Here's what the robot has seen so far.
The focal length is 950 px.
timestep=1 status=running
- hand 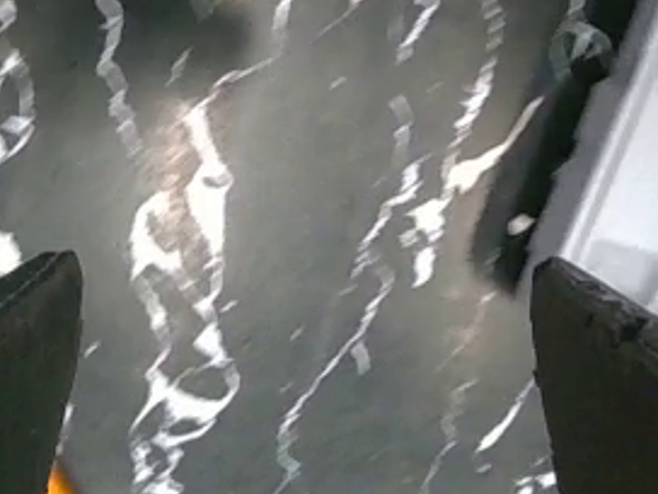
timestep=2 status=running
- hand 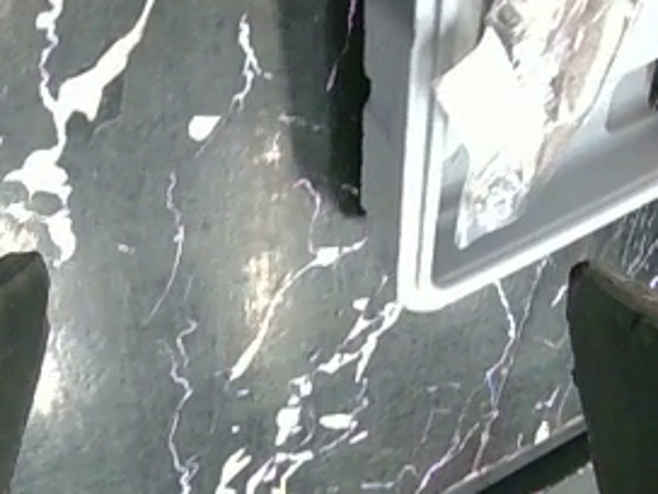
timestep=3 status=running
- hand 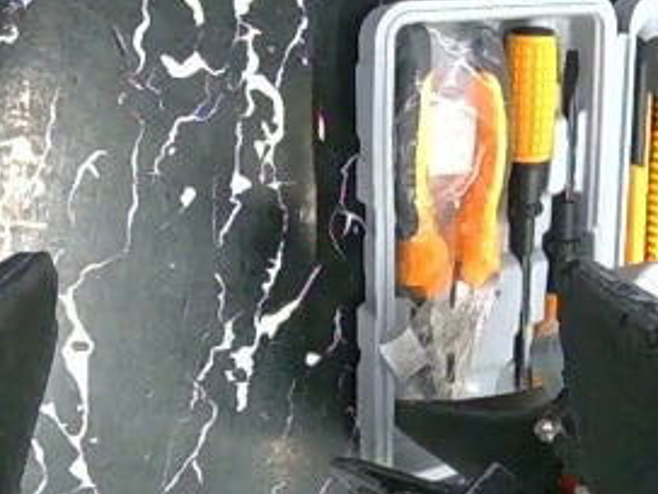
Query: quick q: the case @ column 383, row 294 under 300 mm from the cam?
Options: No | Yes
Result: No
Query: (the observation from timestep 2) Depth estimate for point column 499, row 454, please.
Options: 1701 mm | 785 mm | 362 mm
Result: 362 mm
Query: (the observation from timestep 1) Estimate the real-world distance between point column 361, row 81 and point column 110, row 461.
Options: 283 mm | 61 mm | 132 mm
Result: 132 mm
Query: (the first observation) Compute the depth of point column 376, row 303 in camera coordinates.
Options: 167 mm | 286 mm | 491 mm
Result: 286 mm
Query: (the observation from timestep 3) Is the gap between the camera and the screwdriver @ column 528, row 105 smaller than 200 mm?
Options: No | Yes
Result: No
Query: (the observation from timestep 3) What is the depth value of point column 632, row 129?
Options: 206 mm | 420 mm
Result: 420 mm
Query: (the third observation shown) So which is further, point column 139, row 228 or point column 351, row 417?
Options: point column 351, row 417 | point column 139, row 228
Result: point column 351, row 417
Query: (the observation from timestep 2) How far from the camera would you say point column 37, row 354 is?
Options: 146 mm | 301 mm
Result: 146 mm
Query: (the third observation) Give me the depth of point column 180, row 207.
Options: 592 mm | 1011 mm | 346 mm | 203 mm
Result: 346 mm
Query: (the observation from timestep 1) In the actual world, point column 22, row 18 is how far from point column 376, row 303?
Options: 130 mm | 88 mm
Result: 130 mm
